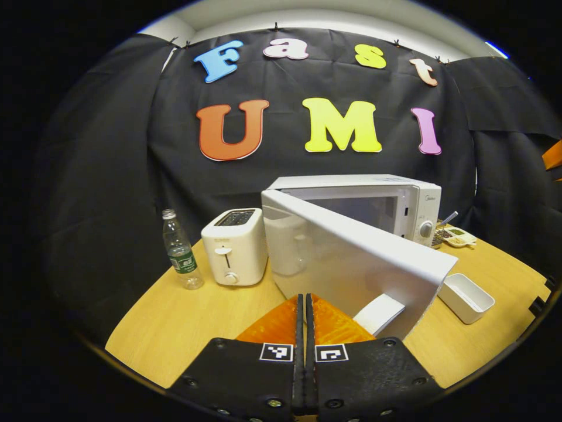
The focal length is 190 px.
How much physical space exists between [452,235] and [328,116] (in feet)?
2.382

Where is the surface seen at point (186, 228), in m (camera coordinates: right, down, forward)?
(-0.409, 0.081, 0.730)

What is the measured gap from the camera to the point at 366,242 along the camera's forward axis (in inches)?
4.79

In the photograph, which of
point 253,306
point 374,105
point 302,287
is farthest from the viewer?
point 374,105

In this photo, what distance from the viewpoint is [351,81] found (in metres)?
0.629

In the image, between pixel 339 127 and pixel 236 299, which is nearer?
pixel 236 299

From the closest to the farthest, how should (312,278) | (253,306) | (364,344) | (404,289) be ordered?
(364,344) → (404,289) → (312,278) → (253,306)

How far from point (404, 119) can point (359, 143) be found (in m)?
0.304

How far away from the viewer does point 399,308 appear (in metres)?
0.087

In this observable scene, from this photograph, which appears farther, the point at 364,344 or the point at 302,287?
the point at 302,287

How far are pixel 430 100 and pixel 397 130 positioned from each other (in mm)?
353

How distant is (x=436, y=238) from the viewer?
427mm

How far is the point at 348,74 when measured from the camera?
2.027 ft

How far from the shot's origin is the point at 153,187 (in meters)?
0.640

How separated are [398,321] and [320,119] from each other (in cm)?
78.7

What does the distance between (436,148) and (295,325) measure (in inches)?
40.36

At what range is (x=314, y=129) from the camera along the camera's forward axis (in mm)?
685

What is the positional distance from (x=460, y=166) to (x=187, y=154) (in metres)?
1.291

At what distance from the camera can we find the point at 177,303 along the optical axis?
32.1cm

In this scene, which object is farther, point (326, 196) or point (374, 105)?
point (374, 105)

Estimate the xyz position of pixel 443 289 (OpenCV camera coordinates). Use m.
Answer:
(0.313, 0.182, 0.233)

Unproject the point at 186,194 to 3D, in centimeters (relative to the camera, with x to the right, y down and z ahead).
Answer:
(-38.8, -7.6, 69.2)

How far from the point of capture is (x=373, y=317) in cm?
9.1
